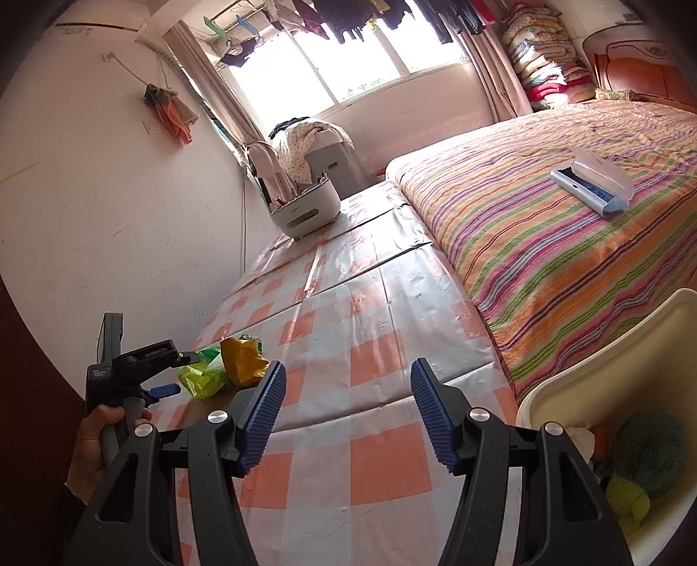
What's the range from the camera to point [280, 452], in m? 0.207m
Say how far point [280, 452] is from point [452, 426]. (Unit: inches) 7.5in
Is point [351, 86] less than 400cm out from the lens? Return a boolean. True
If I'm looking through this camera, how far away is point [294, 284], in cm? 53.1cm
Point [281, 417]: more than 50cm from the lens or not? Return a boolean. False
